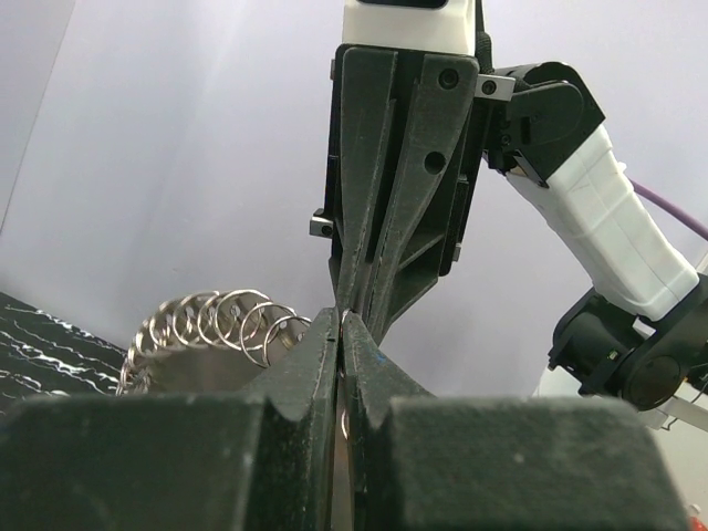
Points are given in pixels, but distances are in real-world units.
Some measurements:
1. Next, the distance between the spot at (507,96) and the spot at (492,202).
about 48.5 cm
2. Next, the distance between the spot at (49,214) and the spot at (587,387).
about 79.2 cm
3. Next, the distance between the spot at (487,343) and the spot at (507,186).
about 25.1 cm
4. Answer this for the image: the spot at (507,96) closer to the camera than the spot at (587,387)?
yes
